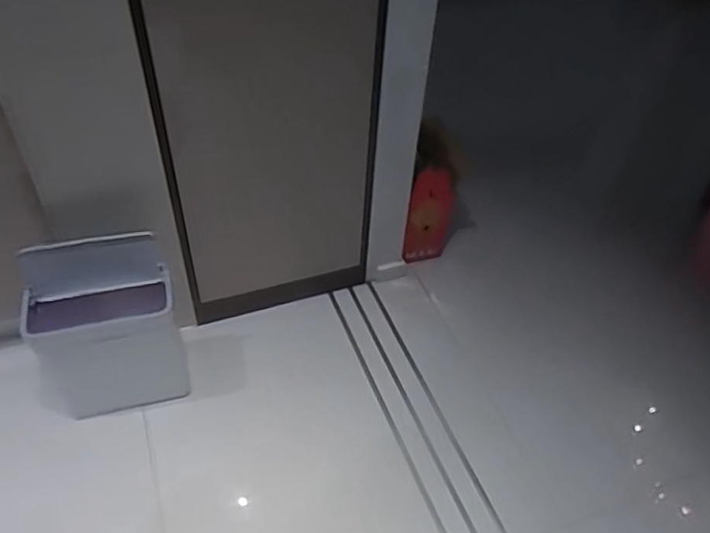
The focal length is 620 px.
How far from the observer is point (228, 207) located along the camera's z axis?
1459mm

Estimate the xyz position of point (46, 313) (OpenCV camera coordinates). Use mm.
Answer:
(-624, 94, 1249)

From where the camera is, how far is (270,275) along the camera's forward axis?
1599 mm

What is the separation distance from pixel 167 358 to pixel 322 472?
0.435 m

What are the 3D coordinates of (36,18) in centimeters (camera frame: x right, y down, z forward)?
(-50.5, -39.4, 98.2)

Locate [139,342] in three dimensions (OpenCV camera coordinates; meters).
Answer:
(-0.465, 0.164, 1.337)

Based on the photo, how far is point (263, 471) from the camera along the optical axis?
4.568ft

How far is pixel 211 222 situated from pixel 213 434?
0.492m

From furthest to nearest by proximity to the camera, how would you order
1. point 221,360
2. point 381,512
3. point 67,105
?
point 221,360 > point 381,512 > point 67,105

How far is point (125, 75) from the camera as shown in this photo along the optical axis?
1.112m

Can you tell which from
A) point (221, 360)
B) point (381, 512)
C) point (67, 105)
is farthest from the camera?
point (221, 360)

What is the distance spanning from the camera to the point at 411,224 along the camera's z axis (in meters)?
1.647

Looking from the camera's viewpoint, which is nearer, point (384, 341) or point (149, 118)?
point (149, 118)

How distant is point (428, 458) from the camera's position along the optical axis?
5.652 feet

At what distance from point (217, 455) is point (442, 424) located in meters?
0.634

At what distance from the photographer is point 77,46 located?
102.8 cm

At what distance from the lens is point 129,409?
1.383m

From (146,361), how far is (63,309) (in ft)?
0.679

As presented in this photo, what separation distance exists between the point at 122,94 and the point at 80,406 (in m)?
0.688

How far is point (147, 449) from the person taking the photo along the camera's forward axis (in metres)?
1.375

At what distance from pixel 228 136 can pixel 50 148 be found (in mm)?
360

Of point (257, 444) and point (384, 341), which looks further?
point (384, 341)

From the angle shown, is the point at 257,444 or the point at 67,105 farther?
the point at 257,444
